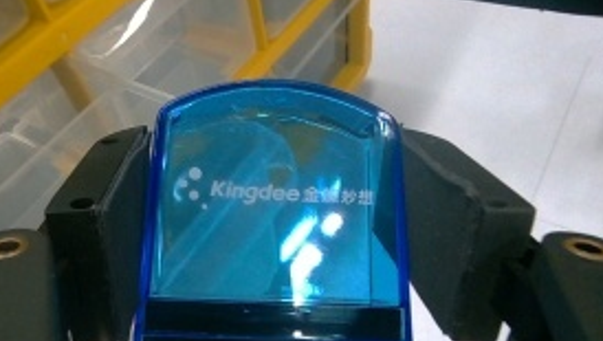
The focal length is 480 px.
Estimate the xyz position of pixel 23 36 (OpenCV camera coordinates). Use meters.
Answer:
(-0.099, -0.048, 0.160)

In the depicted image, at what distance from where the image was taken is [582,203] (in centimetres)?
35.4

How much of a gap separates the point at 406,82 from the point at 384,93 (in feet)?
0.079

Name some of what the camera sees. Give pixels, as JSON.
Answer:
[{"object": "clear blue plastic block", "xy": [278, 229]}]

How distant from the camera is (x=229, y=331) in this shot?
89mm

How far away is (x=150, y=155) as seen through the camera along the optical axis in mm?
100

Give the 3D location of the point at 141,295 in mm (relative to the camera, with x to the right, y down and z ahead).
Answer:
(-31, 25, 89)

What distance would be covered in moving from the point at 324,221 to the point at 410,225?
1.9cm

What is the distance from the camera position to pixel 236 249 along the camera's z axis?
0.094 m

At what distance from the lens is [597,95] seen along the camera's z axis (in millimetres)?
423

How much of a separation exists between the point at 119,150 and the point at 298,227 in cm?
3.9

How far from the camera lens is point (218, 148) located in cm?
10.0

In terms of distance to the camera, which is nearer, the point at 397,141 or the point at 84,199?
the point at 84,199

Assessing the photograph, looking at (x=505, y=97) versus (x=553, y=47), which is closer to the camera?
(x=505, y=97)

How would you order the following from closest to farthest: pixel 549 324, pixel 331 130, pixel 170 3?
1. pixel 549 324
2. pixel 331 130
3. pixel 170 3

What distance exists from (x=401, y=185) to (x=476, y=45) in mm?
420

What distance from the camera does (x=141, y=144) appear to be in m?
0.098

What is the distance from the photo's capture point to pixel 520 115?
41.6 cm
